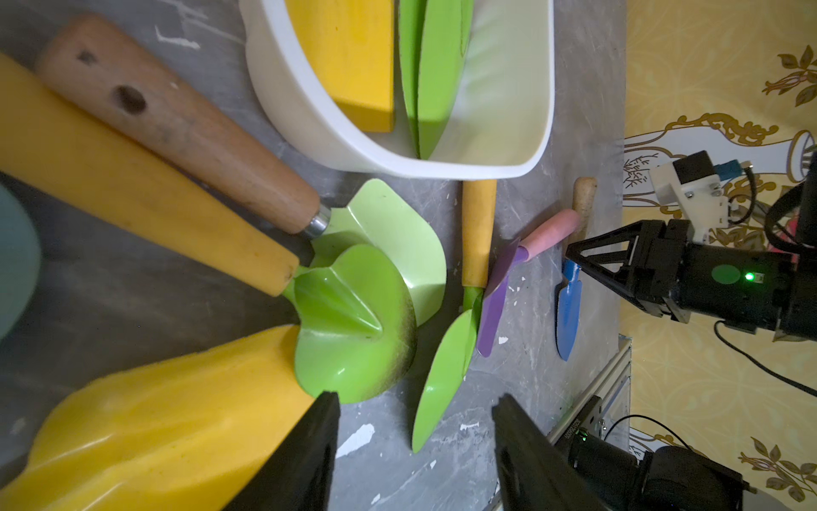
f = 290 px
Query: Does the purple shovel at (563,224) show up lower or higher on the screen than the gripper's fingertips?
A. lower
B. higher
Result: B. higher
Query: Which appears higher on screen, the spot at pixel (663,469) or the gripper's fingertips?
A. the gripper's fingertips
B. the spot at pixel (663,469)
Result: A. the gripper's fingertips
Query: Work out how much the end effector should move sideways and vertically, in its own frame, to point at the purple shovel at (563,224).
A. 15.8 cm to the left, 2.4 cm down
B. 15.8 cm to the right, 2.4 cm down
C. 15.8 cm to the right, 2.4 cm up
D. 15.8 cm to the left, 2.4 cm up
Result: B. 15.8 cm to the right, 2.4 cm down
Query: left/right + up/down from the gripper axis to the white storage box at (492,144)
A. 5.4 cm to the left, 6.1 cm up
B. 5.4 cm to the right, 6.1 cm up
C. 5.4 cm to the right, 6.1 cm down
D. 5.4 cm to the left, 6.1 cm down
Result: B. 5.4 cm to the right, 6.1 cm up
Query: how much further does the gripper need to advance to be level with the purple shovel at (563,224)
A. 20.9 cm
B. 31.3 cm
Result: A. 20.9 cm
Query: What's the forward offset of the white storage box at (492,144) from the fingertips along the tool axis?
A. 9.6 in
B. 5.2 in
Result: B. 5.2 in
